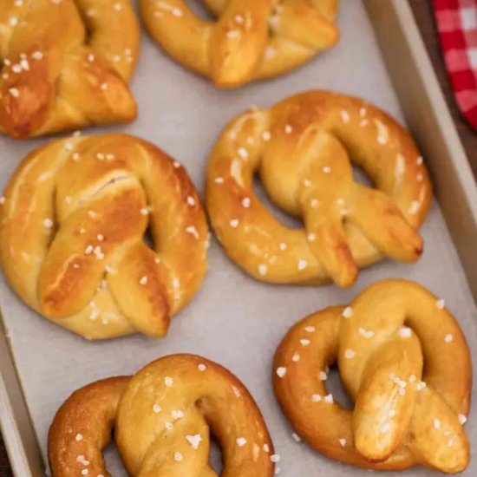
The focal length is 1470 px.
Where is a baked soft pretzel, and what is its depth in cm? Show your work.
Location: (317, 190)
Edge pixels: (206, 188), (430, 190)
Size in pixels = √((430 − 206)² + (190 − 188)²) = 224 px
Real size ≈ 12.0 cm
Depth = focal length × real size / size in pixels = 1470 × 12.0 / 224 = 78.8 cm
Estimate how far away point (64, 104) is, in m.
0.79
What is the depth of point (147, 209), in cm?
77.3
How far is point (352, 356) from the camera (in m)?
0.75
